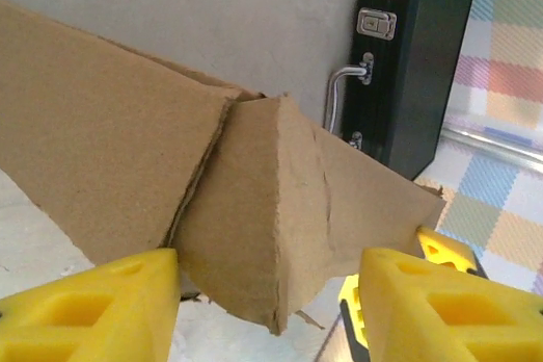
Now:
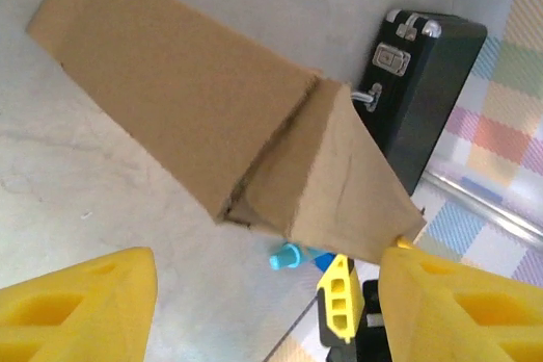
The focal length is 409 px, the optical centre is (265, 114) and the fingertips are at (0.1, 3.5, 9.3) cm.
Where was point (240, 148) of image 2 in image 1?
[152, 211]
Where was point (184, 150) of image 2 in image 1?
[92, 219]
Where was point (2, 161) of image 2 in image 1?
out of view
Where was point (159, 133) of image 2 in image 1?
[65, 201]
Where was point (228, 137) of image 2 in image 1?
[138, 197]
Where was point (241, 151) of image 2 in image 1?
[153, 214]
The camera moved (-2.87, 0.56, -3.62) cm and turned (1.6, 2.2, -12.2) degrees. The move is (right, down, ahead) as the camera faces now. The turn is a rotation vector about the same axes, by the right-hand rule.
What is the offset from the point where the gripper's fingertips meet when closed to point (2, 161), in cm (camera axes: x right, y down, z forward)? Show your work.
Match in image 1: out of view, so can't triangulate
Estimated depth ≈ 22.7 cm
Right of the camera ≈ -14.8 cm
Down from the camera ≈ 2.6 cm
From the fingertips = (right, down, depth) - fingertips = (-14.8, 2.6, 22.7) - (0.1, 3.5, 9.3) = (-14.9, -0.9, 13.4) cm
Between the fingers? no
